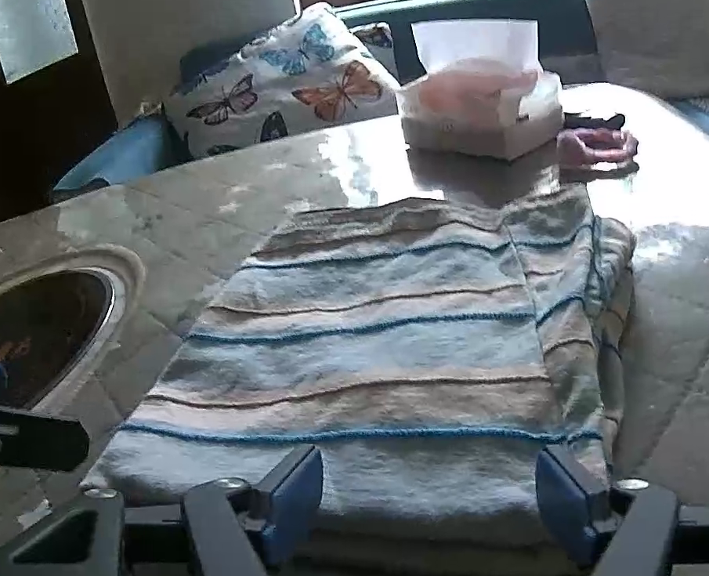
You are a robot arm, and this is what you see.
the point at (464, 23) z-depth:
46.1 centimetres.
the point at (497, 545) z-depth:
15.4 centimetres.
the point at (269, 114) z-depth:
155.7 centimetres.
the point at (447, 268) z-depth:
27.7 centimetres.
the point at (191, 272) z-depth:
40.4 centimetres.
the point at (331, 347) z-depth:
25.1 centimetres.
